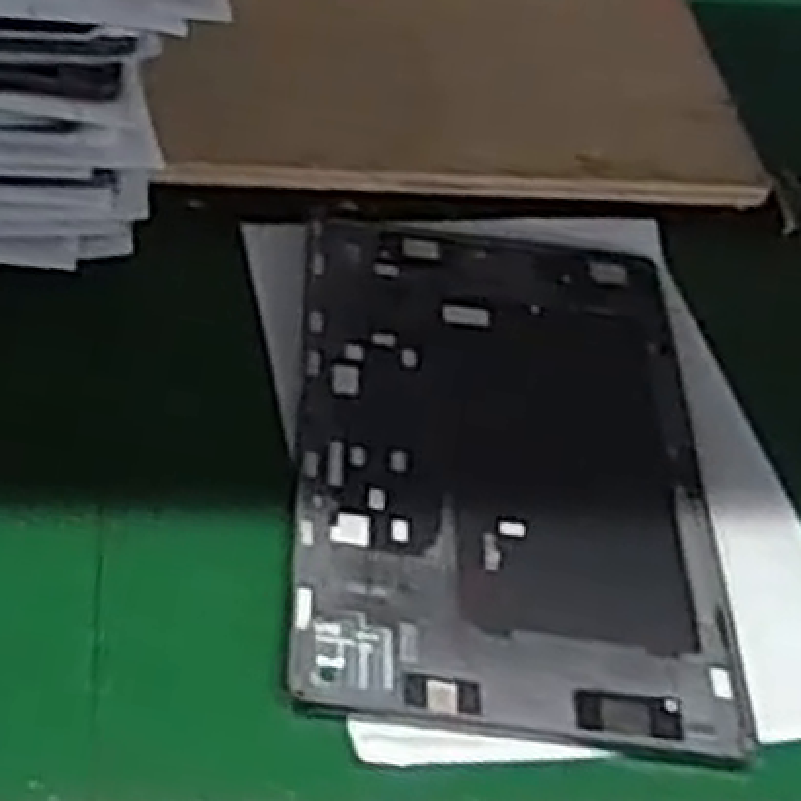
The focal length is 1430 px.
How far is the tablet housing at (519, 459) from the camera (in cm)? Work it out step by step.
Opposite edges: (526, 239), (529, 741)
True size ≈ 20.8 cm
Size in the image = √((529 − 526)² + (741 − 239)²) = 502 px
Distance from the camera = focal length × true size / size in the image = 1430 × 20.8 / 502 = 59.3 cm
